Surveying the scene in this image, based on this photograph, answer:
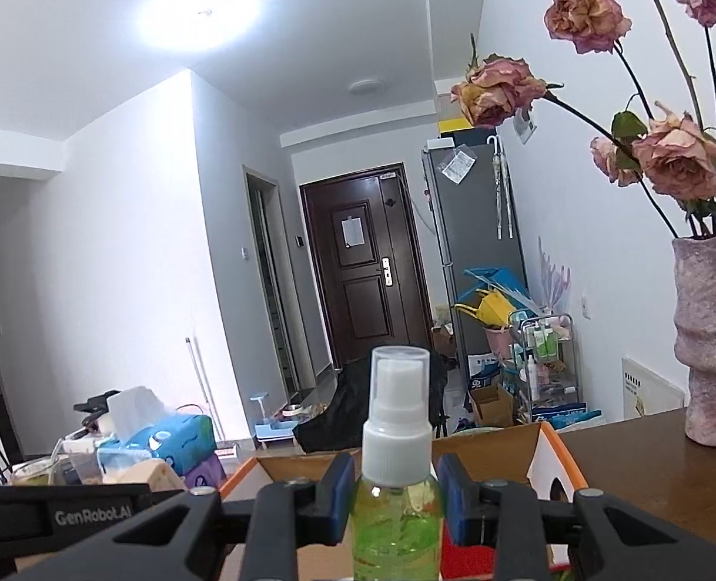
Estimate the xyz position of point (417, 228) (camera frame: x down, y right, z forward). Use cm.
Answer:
(-68.6, 63.8, 472.6)

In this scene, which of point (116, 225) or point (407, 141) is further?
point (407, 141)

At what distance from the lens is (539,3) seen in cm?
136.9

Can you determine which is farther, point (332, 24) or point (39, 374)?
point (39, 374)

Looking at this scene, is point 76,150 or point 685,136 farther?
point 76,150

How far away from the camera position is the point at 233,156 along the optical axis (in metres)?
3.405

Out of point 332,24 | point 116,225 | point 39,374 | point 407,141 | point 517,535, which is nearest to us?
point 517,535

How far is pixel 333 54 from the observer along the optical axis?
3.073 metres

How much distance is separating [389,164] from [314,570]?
468.0cm

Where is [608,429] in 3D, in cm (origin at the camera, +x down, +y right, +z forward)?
(17.5, 33.2, 49.0)

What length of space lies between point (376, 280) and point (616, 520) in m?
4.788

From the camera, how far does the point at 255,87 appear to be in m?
3.386

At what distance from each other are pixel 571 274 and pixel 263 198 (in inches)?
125.24

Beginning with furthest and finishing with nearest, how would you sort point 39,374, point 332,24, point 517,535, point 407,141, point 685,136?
point 407,141 > point 39,374 > point 332,24 > point 685,136 > point 517,535

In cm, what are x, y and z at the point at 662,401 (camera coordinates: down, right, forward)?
(28.3, 85.2, 98.4)

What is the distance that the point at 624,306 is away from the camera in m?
1.251

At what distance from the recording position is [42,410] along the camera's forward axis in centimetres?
317.9

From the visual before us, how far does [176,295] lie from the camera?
2813 millimetres

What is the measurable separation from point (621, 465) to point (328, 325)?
4636mm

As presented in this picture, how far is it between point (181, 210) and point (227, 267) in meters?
0.538

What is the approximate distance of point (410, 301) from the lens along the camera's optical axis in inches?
188.98

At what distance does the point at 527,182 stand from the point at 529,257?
20.38 inches

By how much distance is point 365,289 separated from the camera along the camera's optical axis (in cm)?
488.0
